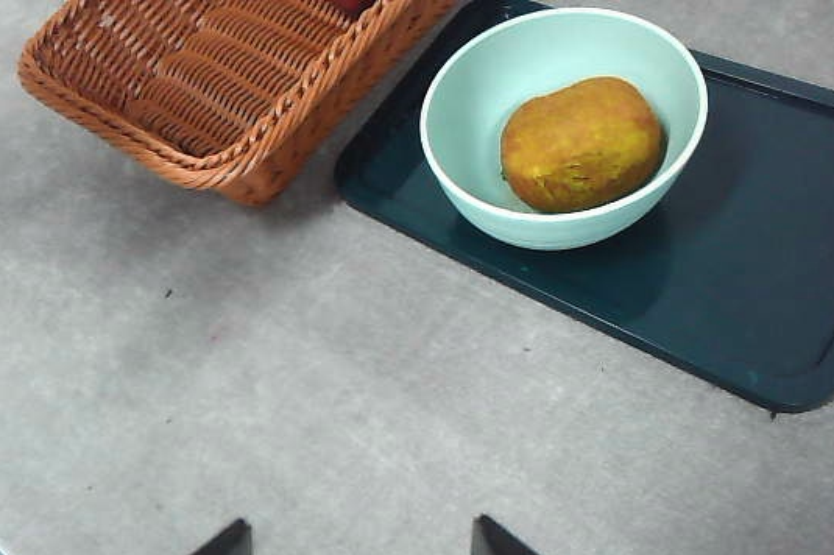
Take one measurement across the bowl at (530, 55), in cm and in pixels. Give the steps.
True size ~ 11.7 cm
Edges: (447, 194), (686, 50)
Size in the image = sqrt((686 - 447)**2 + (194 - 50)**2) = 279 px
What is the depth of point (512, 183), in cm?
33.1
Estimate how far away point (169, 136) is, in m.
0.428
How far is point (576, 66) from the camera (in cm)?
34.2
